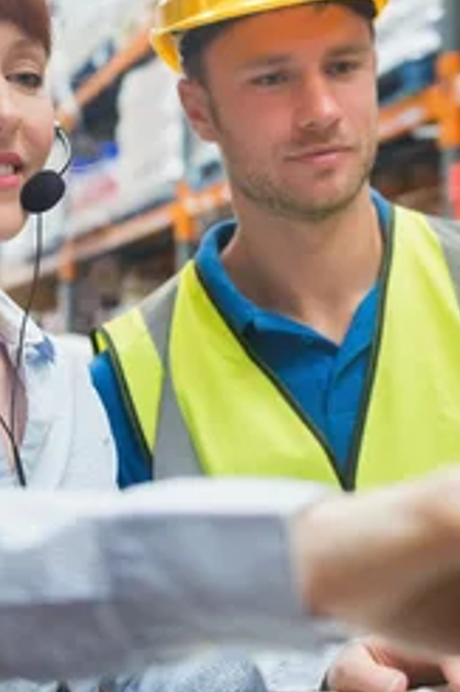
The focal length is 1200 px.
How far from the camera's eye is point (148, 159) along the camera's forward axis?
18.3ft

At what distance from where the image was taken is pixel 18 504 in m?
0.60

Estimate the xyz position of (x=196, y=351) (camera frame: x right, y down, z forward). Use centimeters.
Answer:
(-6, 1, 204)

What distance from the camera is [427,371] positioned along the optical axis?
199cm

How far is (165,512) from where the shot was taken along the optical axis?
22.3 inches

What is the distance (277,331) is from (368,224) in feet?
0.92

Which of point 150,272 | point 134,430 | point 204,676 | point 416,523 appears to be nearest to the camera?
point 416,523

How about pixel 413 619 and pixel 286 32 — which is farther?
pixel 286 32

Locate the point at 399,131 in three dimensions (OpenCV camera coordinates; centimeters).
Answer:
(49, -62, 346)

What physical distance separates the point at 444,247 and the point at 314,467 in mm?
488

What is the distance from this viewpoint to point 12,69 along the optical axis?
1309mm

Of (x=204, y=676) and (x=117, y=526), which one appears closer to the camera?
(x=117, y=526)

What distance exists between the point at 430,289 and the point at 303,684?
2.61ft

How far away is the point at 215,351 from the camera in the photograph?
203 cm

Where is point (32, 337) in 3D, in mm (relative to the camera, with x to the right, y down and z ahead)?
(-227, -10, 1376)

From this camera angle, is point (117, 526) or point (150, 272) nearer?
point (117, 526)

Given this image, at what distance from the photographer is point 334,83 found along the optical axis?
2.12m

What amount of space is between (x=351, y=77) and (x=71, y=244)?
5.23 m

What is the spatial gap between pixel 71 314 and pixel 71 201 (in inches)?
35.2

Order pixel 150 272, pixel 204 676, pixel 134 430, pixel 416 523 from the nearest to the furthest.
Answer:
1. pixel 416 523
2. pixel 204 676
3. pixel 134 430
4. pixel 150 272

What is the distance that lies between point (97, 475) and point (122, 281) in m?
6.16

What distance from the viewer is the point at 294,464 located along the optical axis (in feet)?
6.33

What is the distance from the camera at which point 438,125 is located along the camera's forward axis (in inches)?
138
